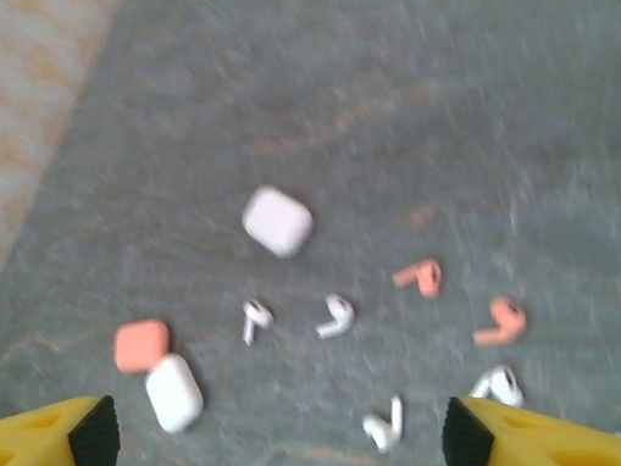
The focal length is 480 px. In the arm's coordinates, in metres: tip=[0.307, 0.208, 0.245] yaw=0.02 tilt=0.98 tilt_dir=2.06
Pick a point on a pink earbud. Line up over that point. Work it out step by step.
Pink earbud: pixel (508, 315)
Where the gripper would land: (504, 423)
Offset right in the image ≈ 0.014 m
Offset up in the image ≈ 0.059 m
Image right, in the arm's axes = (cos(yaw), sin(yaw)) = (cos(0.02), sin(0.02)) = (1.000, 0.020)
Image up, in the arm's axes = (-sin(yaw), cos(yaw)) = (-0.020, 1.000)
Move = offset right × image right + offset up × image up = 0.014 × (1.000, 0.020) + 0.059 × (-0.020, 1.000) = (0.013, 0.059) m
Goal = tip + move = (0.307, 0.208) + (0.013, 0.059) = (0.320, 0.267) m
Distance to move = √(0.013² + 0.059²) = 0.060 m
Lined up to begin with (within 0.02 m)? 0.060 ≥ 0.02, so no
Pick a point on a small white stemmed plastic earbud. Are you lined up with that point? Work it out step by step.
Small white stemmed plastic earbud: pixel (339, 309)
Where the gripper would land: (504, 423)
Offset right in the image ≈ -0.093 m
Offset up in the image ≈ 0.077 m
Image right, in the arm's axes = (cos(yaw), sin(yaw)) = (cos(0.02), sin(0.02)) = (1.000, 0.020)
Image up, in the arm's axes = (-sin(yaw), cos(yaw)) = (-0.020, 1.000)
Move = offset right × image right + offset up × image up = -0.093 × (1.000, 0.020) + 0.077 × (-0.020, 1.000) = (-0.095, 0.075) m
Goal = tip + move = (0.307, 0.208) + (-0.095, 0.075) = (0.212, 0.283) m
Distance to move = √((-0.095)² + 0.075²) = 0.121 m
Lined up (within 0.02 m)? 0.121 ≥ 0.02, so no
